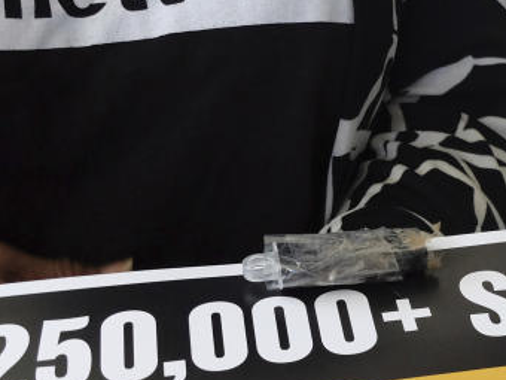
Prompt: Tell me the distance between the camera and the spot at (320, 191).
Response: 85.5 cm

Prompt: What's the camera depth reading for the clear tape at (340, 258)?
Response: 66.1 cm

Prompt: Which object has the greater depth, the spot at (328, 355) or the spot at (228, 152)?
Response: The spot at (228, 152)

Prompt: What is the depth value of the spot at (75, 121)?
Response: 78.6 cm

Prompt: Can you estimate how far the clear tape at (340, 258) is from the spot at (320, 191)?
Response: 20.0 cm

